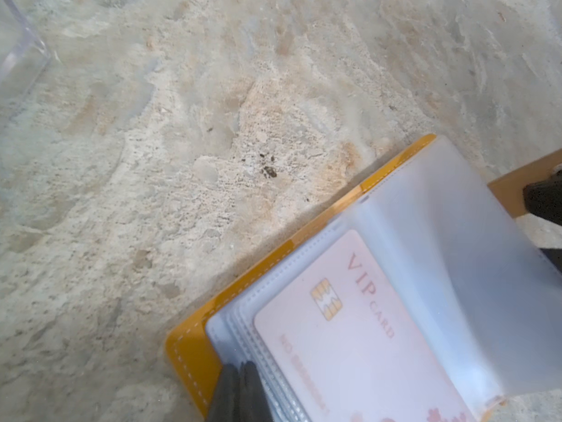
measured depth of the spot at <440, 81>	207 millimetres
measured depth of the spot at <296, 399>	97 millimetres
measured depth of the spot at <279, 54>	150 millimetres
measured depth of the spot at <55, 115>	95 millimetres
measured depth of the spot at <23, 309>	79 millimetres
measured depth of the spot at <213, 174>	118 millimetres
